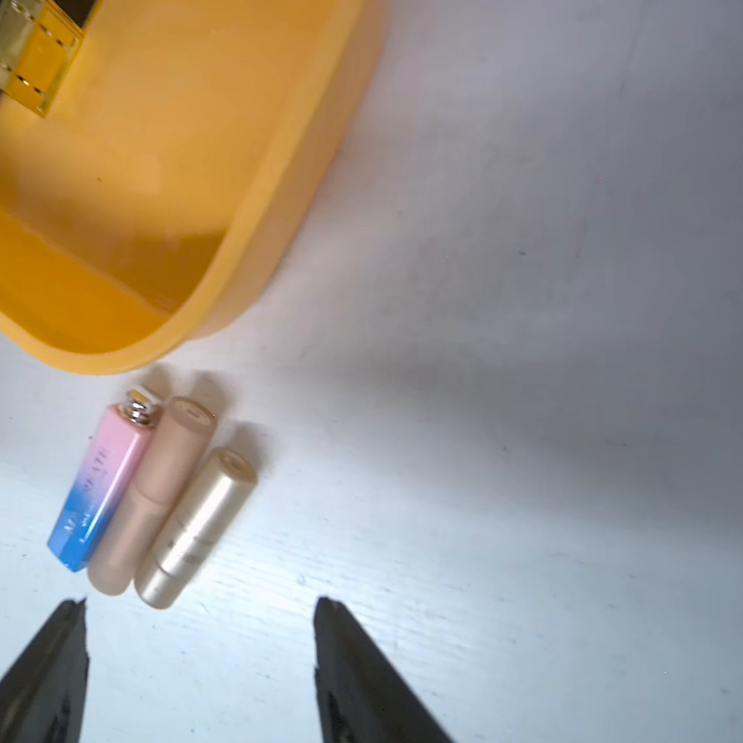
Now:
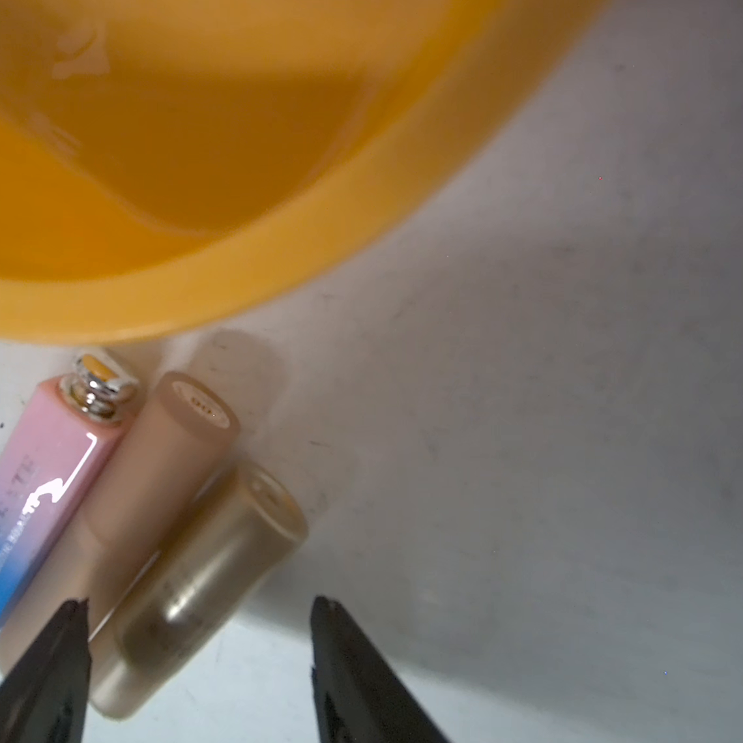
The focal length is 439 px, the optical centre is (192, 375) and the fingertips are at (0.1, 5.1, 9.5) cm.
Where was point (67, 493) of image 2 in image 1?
[124, 469]
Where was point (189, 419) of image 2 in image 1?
[188, 423]
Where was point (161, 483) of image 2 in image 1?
[174, 460]
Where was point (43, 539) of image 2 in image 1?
[113, 498]
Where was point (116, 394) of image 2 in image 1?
[149, 410]
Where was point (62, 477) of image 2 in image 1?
[121, 460]
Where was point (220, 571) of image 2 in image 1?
[213, 514]
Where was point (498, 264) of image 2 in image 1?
[353, 322]
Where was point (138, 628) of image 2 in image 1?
[168, 551]
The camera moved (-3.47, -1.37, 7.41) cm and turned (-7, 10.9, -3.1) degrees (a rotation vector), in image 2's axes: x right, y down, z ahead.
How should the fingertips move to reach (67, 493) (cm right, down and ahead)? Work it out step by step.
Same point in image 1: (124, 469)
Lens distortion: small
With the camera's turn undone = (124, 469) rotated by (7, -10.9, 3.1) degrees = (33, 411)
Parallax in y = 411 - 493 = -82 px
Pixels from centre = 411 - 375 = 36 px
Depth = (focal length · move down - pixels from centre · move ahead) / parallax = (439 · (-1.37) - 36 · 7.41) / (-82) = (-601.43 - 266.76) / (-82) = -868.19 / (-82) = 10.6 cm
Right of the camera ≈ -3.0 cm
Down from the camera ≈ 2.7 cm
From the fingertips = (right, down, depth) - fingertips = (-3.0, 2.7, 10.6) - (0.1, 5.1, 9.5) = (-3.1, -2.4, 1.1) cm
If I closed now, would that point be between the fingertips? no
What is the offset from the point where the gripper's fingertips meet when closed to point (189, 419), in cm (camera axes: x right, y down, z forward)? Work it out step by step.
Same point in image 1: (188, 423)
Lens distortion: small
With the camera's turn undone = (188, 423) rotated by (7, -10.9, 3.1) degrees = (102, 367)
Parallax in x = 102 - 189 = -87 px
Pixels from centre = 102 - 192 = -90 px
Depth = (focal length · move right - pixels from centre · move ahead) / parallax = (439 · (-3.47) - (-90) · 7.41) / (-87) = (-1523.33 - (-666.9)) / (-87) = -856.43 / (-87) = 9.8 cm
Right of the camera = (x - centre x) · depth / focal length = (189 - 192) · 9.8 / 439 = -0.1 cm
Down from the camera = (y - centre y) · depth / focal length = (419 - 375) · 9.8 / 439 = 1.0 cm
From the fingertips = (right, down, depth) - fingertips = (-0.1, 1.0, 9.8) - (0.1, 5.1, 9.5) = (-0.2, -4.1, 0.3) cm
If I closed now, would that point be between the fingertips? no
